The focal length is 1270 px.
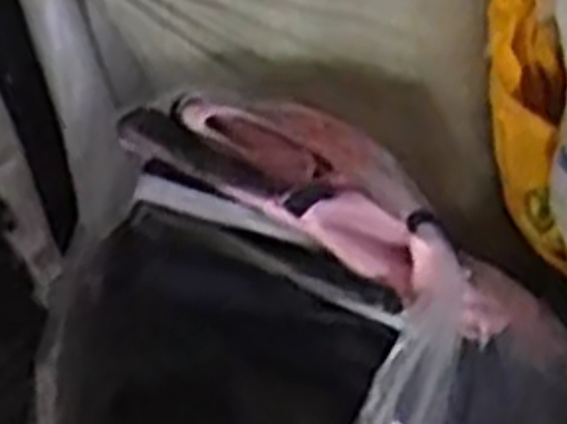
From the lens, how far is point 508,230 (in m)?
1.99

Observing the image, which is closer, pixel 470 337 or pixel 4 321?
pixel 470 337

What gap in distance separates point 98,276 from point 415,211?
1.196 feet

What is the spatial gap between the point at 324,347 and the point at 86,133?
0.62 metres

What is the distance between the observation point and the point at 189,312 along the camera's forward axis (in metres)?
1.40

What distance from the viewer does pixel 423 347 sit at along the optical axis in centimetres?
133.1

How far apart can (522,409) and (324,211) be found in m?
0.42

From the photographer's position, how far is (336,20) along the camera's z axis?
5.927 ft

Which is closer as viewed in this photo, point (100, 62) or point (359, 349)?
point (359, 349)

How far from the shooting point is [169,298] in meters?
1.40

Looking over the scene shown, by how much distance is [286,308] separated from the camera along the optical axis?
1.36 meters

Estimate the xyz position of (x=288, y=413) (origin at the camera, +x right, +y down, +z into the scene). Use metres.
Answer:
(0.005, 0.218, 1.375)

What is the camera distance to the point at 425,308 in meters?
1.36

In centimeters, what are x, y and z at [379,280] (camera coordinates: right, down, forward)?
(10.1, 7.2, 133.1)

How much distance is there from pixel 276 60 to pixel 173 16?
15.3 cm

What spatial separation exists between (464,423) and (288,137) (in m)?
0.41

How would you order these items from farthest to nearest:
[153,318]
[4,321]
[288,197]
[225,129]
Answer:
[4,321]
[225,129]
[153,318]
[288,197]

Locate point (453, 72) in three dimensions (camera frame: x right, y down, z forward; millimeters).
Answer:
(262, -217, 1967)

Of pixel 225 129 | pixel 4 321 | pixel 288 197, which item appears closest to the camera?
pixel 288 197

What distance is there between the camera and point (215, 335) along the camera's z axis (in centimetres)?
139.0

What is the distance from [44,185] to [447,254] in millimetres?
670

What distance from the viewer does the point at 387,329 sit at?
51.59 inches

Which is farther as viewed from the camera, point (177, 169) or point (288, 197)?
point (177, 169)
